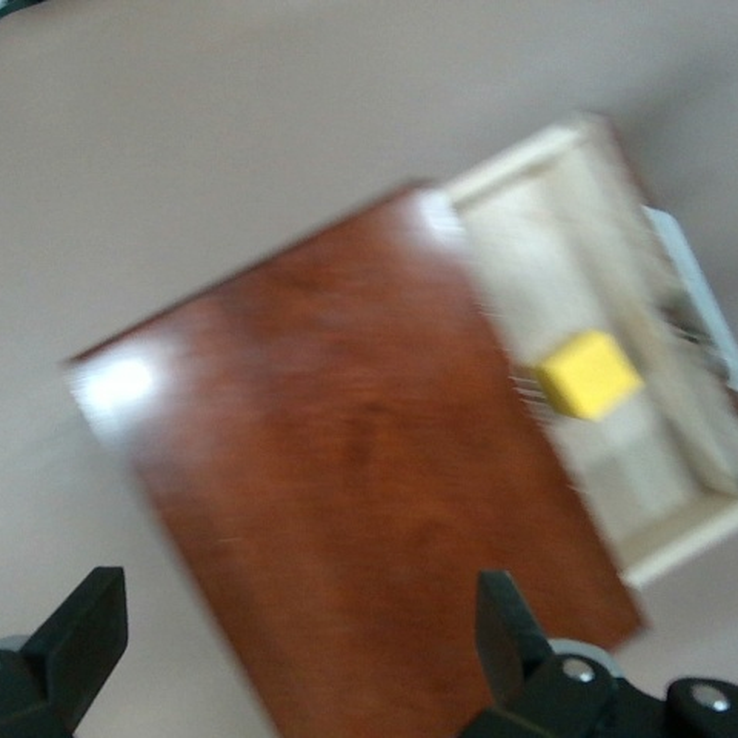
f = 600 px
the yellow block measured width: 2.6 inches
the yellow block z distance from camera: 17.5 inches
